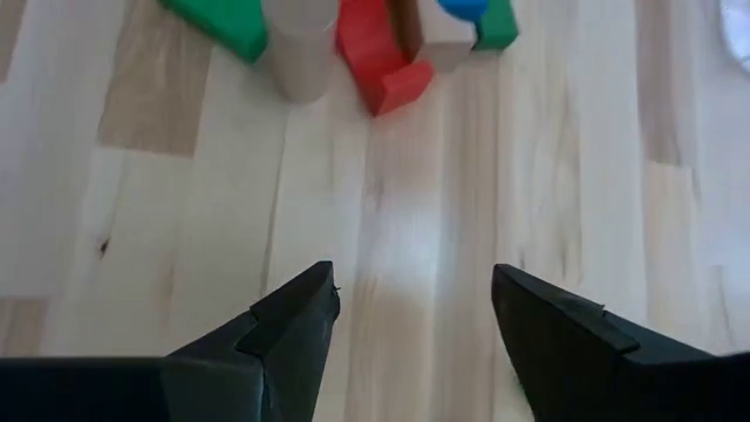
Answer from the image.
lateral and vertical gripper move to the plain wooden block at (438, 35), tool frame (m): 0.02 to the right, then 0.07 up
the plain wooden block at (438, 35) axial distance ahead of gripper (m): 0.12
